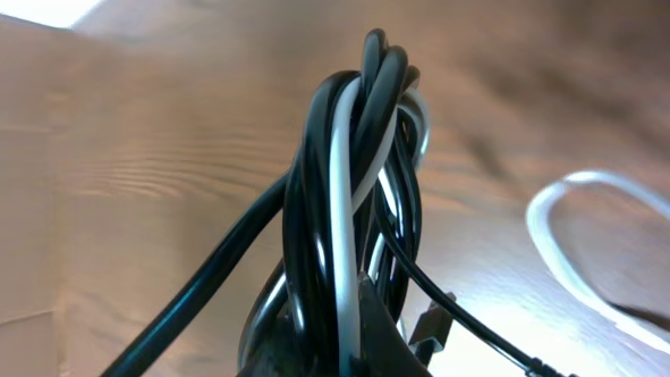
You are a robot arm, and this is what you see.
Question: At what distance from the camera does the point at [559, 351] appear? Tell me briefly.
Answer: Roughly 0.210 m.

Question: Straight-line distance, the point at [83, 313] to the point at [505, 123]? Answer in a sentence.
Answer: They're about 0.796 m apart.

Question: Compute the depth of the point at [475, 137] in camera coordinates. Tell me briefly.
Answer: About 0.234 m from the camera.

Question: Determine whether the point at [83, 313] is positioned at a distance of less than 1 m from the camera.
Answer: yep

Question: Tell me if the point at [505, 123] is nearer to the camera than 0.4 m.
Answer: yep

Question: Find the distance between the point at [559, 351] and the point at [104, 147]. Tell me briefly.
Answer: 0.669 m

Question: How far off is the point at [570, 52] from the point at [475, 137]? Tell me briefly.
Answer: 0.067 m or so.

